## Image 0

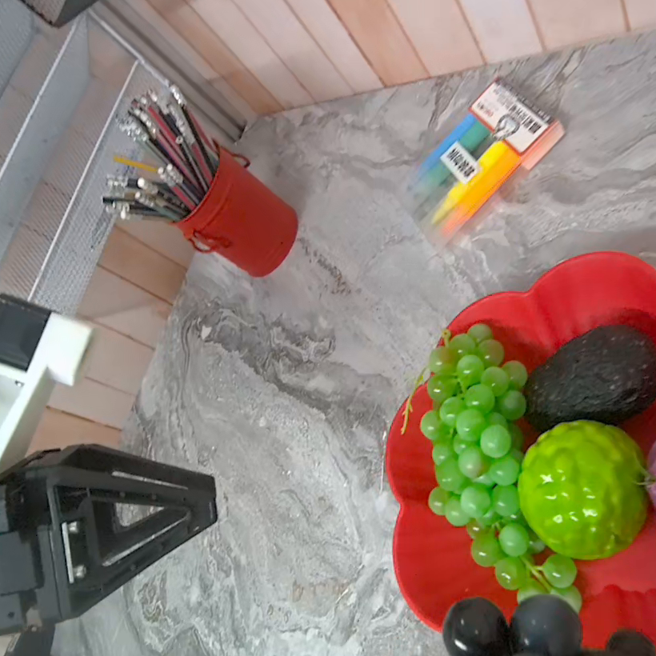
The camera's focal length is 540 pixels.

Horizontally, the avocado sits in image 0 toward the right.
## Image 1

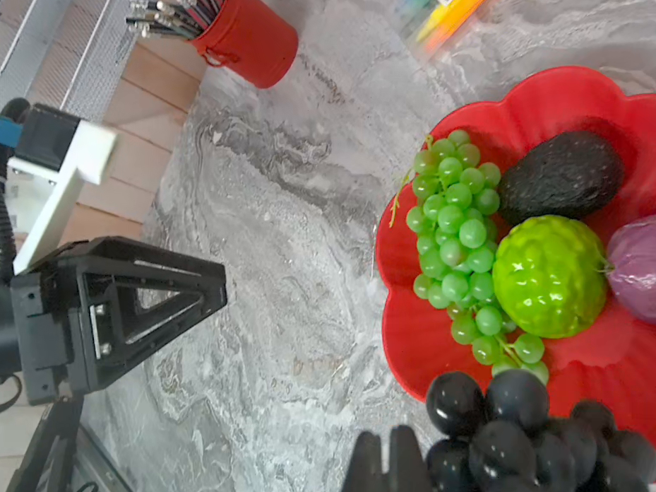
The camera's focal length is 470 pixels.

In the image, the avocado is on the right.
